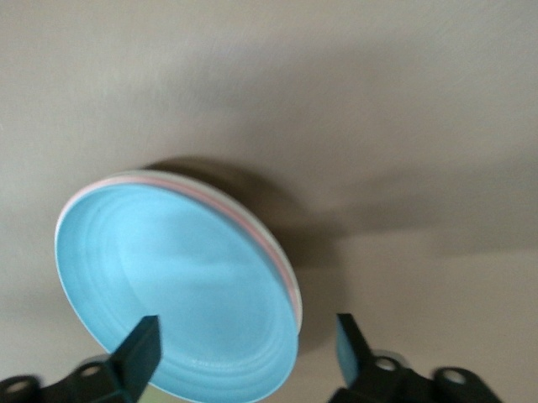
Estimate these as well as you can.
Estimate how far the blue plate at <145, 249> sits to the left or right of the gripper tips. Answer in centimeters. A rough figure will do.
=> 9 cm left, approximately.
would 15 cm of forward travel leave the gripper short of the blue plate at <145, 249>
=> no
